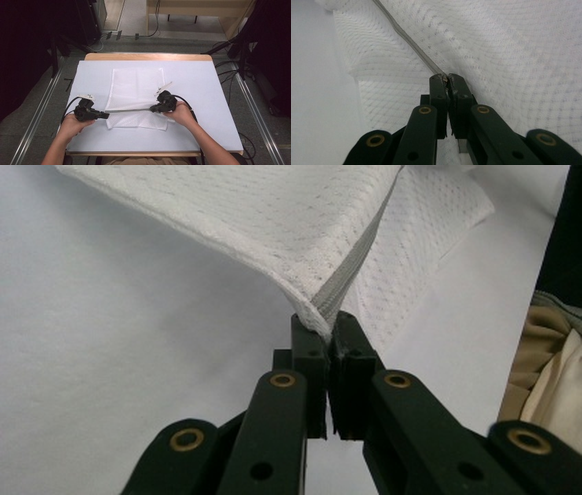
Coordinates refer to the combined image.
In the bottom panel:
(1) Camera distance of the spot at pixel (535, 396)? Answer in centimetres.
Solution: Around 22.1 centimetres.
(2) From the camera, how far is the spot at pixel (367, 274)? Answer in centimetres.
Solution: Around 17.5 centimetres.
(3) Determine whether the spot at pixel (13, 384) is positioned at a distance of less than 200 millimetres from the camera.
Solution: Yes.
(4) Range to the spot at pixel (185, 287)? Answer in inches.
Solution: Around 5.1 inches.
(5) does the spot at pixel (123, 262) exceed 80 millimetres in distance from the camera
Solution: Yes.
